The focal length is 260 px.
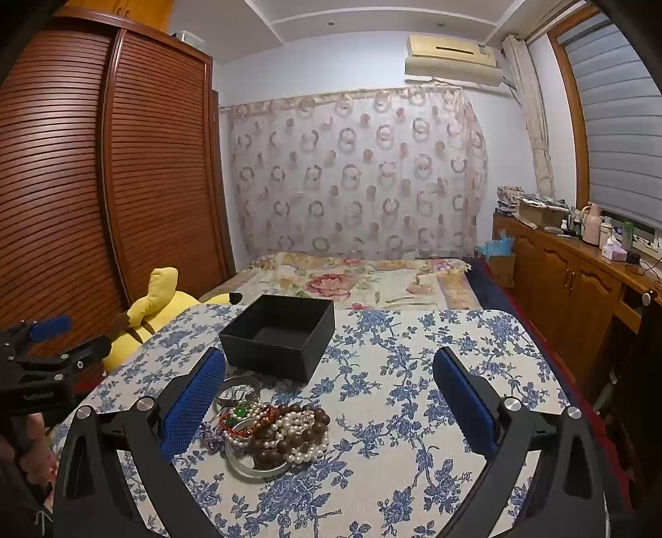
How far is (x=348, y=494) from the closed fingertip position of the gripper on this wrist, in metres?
0.156

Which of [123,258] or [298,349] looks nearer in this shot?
[298,349]

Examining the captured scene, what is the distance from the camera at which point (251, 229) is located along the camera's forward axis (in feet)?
7.799

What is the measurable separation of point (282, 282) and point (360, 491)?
1218 mm

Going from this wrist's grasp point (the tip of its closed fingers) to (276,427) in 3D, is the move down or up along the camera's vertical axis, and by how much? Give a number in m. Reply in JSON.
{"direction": "down", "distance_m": 0.113}

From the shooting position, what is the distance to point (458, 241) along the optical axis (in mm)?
2044

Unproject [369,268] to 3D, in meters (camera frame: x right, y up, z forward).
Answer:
(0.227, 0.061, 1.450)

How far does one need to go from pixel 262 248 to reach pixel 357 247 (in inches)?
36.51

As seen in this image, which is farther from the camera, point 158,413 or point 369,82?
point 369,82

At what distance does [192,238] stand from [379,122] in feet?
5.640

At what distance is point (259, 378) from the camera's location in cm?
31.6

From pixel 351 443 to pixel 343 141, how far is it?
7.198 ft

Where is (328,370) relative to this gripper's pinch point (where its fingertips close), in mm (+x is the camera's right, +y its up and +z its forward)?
(-2, -85, 197)

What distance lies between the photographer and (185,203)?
1097mm

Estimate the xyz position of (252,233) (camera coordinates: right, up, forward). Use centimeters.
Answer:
(-75.4, 44.8, 239.5)

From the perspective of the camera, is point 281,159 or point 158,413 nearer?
point 158,413

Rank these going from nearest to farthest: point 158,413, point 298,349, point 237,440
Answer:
point 158,413
point 237,440
point 298,349

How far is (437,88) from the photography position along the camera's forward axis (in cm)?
159.2

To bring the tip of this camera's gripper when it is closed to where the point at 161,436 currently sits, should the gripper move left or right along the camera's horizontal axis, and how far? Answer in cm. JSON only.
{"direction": "left", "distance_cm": 5.4}

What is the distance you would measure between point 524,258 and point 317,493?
6.296 ft

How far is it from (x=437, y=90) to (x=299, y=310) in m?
2.269

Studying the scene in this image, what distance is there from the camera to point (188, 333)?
1.396 ft

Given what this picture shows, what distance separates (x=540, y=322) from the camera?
1.185m

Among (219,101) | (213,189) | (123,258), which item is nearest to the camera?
(123,258)

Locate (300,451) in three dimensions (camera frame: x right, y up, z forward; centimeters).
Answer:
(-2.8, -16.1, 19.9)

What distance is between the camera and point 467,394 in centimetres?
7.3

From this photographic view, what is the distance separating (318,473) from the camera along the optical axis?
7.37 inches
